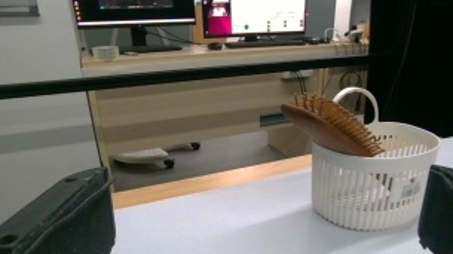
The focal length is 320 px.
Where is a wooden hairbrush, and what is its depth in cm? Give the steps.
Position in the image: (318, 115)
Opposite edges: (319, 143), (347, 110)
Span in the image = √((347 - 319)² + (143 - 110)²) = 43 px
Physical span ≈ 4.6 cm
Depth = focal length · physical span / span in the image = 320 · 4.6 / 43 = 34.2 cm
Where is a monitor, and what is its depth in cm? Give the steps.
Position in the image: (253, 9)
Opposite edges: (202, 11), (305, 11)
Span in the image = 305 - 202 = 103 px
Physical span ≈ 60.0 cm
Depth = focal length · physical span / span in the image = 320 · 60.0 / 103 = 186.4 cm
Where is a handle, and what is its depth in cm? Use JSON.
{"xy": [349, 89], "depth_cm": 42.2}
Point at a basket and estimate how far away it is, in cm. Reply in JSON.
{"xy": [367, 189], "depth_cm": 36.5}
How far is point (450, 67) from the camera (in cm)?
147.6
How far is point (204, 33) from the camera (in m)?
1.756
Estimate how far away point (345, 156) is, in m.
0.356
